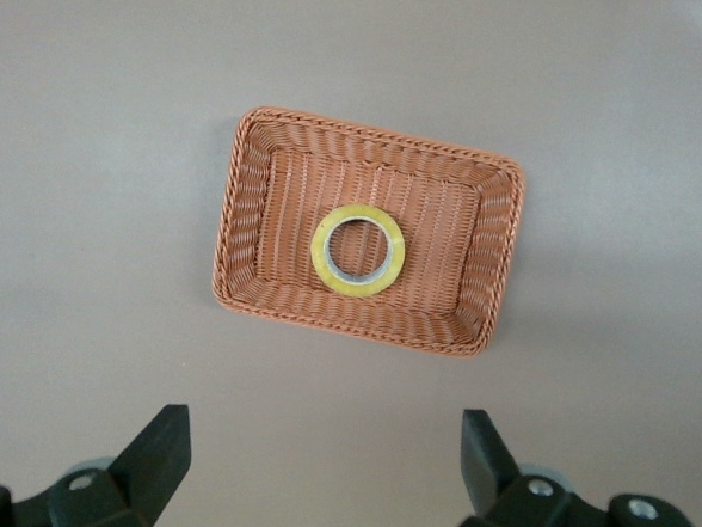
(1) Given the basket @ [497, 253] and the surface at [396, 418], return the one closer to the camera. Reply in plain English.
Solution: The basket @ [497, 253].
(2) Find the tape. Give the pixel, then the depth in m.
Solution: [357, 249], 0.610 metres
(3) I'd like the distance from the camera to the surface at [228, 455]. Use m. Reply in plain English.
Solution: Roughly 0.646 metres.
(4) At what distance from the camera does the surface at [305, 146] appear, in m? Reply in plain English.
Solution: I'd estimate 0.582 metres.
